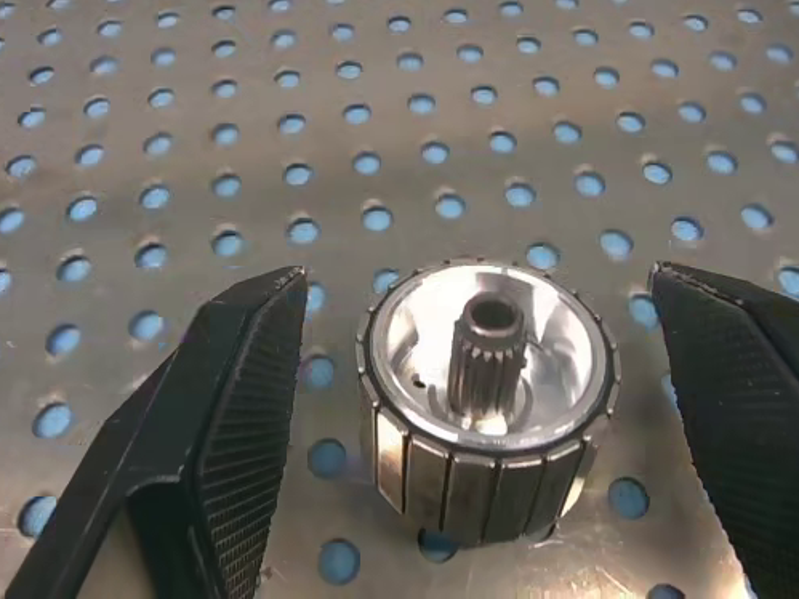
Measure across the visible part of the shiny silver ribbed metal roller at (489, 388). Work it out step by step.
True size ≈ 4.3 cm
Edge pixels: (482, 260), (498, 540)
Apparent size = √((498 - 482)² + (540 - 260)²) = 280 px
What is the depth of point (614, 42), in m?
0.187
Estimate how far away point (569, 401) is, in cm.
9.4
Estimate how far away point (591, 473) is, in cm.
11.0
